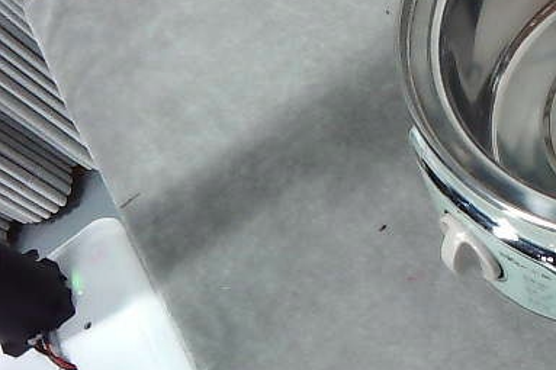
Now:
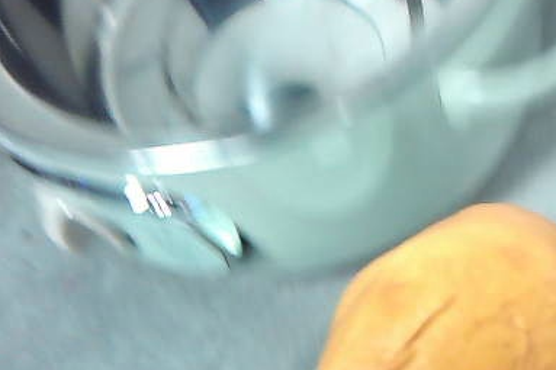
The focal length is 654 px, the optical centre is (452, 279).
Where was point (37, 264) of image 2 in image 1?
[387, 255]
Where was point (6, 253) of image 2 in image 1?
[365, 238]
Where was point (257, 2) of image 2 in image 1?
out of view
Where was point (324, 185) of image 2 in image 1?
out of view
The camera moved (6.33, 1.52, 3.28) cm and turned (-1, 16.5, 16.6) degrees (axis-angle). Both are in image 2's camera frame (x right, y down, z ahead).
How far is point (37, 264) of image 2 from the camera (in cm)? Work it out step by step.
Same point in image 1: (387, 255)
Lens distortion: small
Corrected for the turn = (387, 255) rotated by (1, -16.5, -16.6) degrees = (182, 291)
Shift in x = 182 - 37 = 145 px
Pixels from centre = 182 - 452 = -270 px
Depth = (focal length · move right - pixels from centre · move ahead) / shift = (654 · 6.33 - (-270) · 3.28) / 145 = (4139.82 - (-885.6)) / 145 = 5025.42 / 145 = 34.7 cm
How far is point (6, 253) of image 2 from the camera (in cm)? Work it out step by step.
Same point in image 1: (365, 238)
Lens distortion: small
Corrected for the turn = (365, 238) rotated by (1, -16.5, -16.6) degrees = (151, 280)
Shift in x = 151 - 6 = 145 px
Pixels from centre = 151 - 452 = -301 px
Depth = (focal length · move right - pixels from centre · move ahead) / shift = (654 · 6.33 - (-301) · 3.28) / 145 = (4139.82 - (-987.28)) / 145 = 5127.1 / 145 = 35.4 cm
